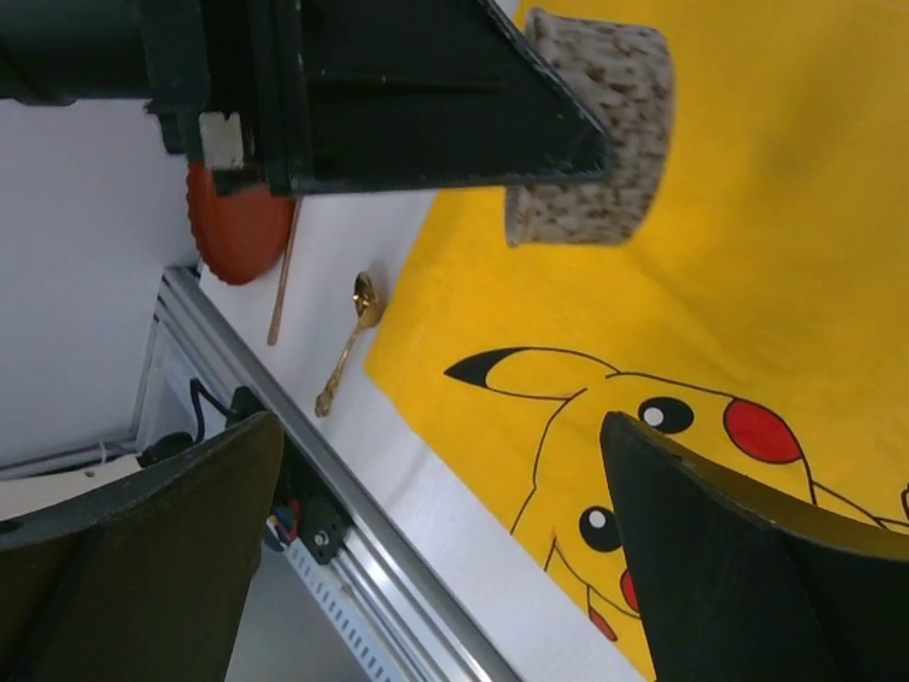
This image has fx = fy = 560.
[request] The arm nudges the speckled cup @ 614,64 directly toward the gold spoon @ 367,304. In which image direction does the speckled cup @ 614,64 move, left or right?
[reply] left
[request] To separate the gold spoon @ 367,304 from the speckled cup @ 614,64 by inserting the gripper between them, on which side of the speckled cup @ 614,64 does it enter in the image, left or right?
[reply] left
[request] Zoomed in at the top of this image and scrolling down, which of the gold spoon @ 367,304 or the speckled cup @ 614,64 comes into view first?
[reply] the speckled cup
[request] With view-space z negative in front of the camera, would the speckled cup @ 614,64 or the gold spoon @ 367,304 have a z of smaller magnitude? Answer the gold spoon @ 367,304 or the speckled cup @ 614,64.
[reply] the speckled cup
